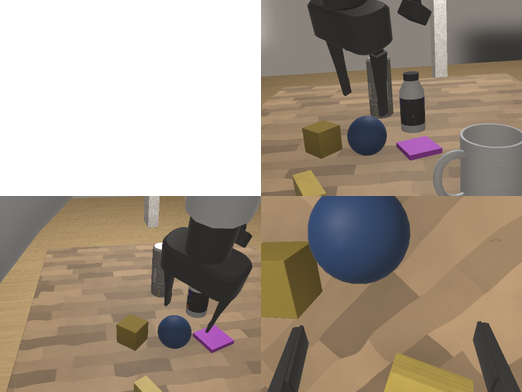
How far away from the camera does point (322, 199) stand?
0.174m

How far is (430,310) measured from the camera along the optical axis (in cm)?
24.9

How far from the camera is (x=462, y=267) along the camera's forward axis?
227 millimetres

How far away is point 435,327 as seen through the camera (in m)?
0.256

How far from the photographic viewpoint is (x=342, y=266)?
173mm

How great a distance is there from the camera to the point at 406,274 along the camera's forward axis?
0.785 ft

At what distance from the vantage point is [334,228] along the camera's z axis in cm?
16.4

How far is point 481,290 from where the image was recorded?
23.2 centimetres

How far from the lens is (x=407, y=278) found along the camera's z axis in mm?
241
